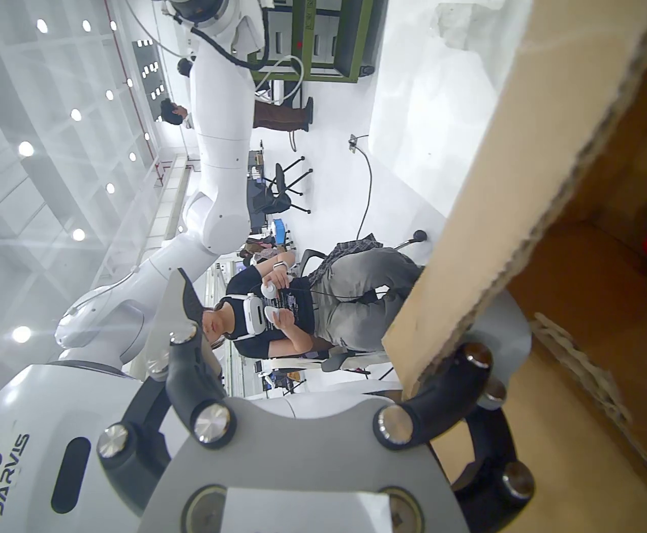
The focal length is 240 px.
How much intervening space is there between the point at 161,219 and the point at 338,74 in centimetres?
564.0

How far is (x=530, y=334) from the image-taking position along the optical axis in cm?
7.4

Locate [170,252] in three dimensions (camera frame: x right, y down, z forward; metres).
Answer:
(-0.281, -0.026, 0.432)

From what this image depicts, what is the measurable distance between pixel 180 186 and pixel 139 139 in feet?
4.657

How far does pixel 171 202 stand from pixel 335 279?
6074 mm

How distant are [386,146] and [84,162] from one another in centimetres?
593.8

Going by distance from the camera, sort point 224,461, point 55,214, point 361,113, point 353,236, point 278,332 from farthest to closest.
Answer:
point 55,214
point 353,236
point 361,113
point 278,332
point 224,461

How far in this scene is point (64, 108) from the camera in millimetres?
3492

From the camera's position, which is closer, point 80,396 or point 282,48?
point 80,396

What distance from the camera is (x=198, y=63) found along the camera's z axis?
27.6 centimetres

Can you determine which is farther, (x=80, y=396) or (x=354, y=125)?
(x=354, y=125)

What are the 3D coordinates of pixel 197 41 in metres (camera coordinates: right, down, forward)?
(-0.150, -0.267, 0.256)

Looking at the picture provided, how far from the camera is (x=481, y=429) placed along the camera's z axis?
0.072 meters

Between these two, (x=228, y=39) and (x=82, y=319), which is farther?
(x=82, y=319)

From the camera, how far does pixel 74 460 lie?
8.75 inches

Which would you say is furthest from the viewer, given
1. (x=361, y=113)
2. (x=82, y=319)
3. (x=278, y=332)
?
(x=361, y=113)

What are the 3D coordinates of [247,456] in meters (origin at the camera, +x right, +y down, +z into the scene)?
(-0.017, 0.042, 0.052)

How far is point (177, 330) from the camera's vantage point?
83mm

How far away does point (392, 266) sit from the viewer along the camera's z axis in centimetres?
90.7

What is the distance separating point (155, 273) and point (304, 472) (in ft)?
1.565

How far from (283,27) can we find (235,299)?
159.7 cm

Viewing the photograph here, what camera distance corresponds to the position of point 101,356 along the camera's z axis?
1.168ft

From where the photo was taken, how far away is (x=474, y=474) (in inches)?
2.51
